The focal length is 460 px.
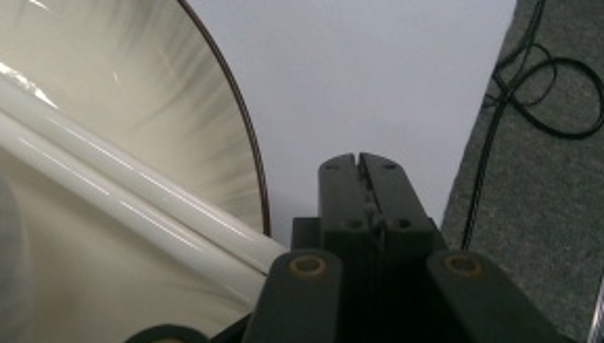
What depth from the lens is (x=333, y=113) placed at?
14.7 centimetres

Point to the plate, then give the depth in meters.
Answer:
(138,95), 0.125 meters

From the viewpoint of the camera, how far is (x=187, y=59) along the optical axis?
115 millimetres

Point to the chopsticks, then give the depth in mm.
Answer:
(84,172), 112 mm

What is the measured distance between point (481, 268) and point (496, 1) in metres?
0.131

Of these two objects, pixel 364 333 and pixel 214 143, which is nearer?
pixel 364 333

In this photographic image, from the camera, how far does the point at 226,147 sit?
0.114 m

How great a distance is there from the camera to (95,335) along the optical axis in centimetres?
11.7

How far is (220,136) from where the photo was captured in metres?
0.115

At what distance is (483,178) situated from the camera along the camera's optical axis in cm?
87.9

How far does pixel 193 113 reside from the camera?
119mm

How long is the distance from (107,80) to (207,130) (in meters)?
0.033

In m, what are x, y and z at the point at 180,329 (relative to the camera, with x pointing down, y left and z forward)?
(0.021, 0.016, 0.061)

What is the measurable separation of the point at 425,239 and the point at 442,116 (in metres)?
0.087

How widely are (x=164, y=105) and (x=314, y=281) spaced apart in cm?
7.6

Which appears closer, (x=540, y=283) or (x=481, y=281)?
(x=481, y=281)

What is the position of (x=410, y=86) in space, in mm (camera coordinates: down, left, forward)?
(-29, -37, 153)

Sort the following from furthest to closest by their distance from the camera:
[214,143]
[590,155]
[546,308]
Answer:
1. [590,155]
2. [546,308]
3. [214,143]

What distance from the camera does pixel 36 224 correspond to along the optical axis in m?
0.118
